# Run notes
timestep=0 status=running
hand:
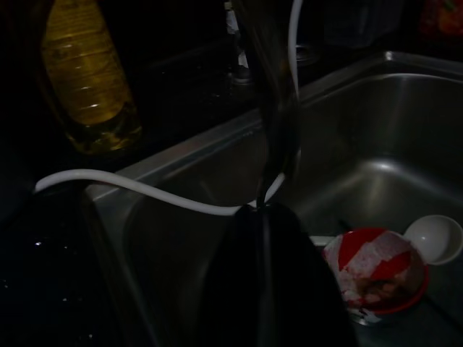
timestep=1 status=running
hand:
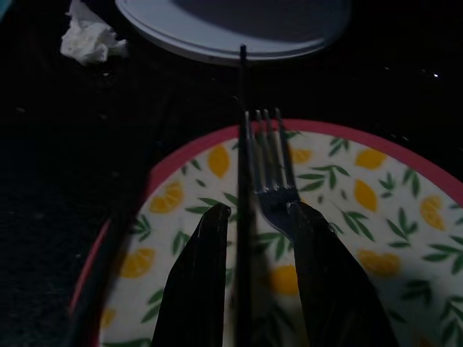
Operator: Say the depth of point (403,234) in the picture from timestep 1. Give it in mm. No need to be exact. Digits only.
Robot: 150
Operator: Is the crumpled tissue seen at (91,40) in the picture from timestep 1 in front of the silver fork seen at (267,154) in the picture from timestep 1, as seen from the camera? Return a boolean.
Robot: false
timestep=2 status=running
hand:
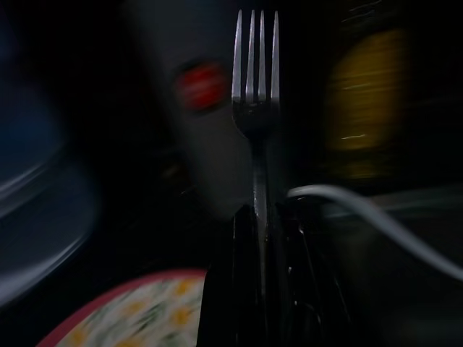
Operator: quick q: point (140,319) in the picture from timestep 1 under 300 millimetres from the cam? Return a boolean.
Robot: true
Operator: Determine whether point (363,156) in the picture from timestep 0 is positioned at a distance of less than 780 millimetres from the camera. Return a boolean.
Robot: true
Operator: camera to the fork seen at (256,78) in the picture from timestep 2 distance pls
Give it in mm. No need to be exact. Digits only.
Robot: 123
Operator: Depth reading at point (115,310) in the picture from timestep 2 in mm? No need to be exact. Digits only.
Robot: 243
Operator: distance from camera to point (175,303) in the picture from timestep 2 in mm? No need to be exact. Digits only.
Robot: 234
